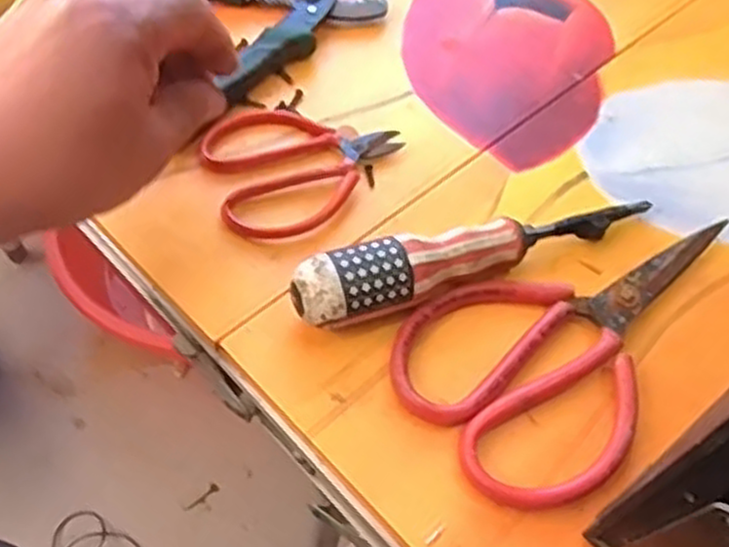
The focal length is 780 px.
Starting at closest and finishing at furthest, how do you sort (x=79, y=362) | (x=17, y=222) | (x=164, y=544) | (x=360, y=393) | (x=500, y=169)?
1. (x=17, y=222)
2. (x=360, y=393)
3. (x=500, y=169)
4. (x=164, y=544)
5. (x=79, y=362)

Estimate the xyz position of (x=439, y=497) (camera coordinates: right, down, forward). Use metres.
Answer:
(0.032, 0.097, 0.327)

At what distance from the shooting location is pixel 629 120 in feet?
1.504

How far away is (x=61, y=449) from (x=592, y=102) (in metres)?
0.716

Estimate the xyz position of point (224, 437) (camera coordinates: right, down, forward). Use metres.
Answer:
(-0.168, 0.197, 0.903)

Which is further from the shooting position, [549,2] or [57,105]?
[549,2]

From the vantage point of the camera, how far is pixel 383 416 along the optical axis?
346 mm

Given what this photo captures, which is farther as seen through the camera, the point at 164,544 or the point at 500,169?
the point at 164,544

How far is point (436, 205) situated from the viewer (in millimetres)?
413

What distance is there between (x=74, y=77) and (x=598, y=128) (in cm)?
28.4

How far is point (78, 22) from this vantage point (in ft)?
0.978

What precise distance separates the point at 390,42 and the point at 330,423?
246mm

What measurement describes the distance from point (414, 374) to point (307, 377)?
0.050 meters

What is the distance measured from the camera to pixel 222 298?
1.235 feet

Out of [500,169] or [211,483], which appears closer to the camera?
[500,169]

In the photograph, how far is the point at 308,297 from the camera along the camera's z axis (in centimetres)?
34.0

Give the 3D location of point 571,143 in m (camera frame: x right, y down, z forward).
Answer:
(0.111, -0.067, 0.446)

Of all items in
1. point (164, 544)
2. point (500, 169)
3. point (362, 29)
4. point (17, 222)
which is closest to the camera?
point (17, 222)

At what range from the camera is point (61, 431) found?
901 mm

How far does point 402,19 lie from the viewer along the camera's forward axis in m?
0.493

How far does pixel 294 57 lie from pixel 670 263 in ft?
0.766

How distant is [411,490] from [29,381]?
0.735m

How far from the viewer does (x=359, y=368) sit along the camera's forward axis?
358 mm
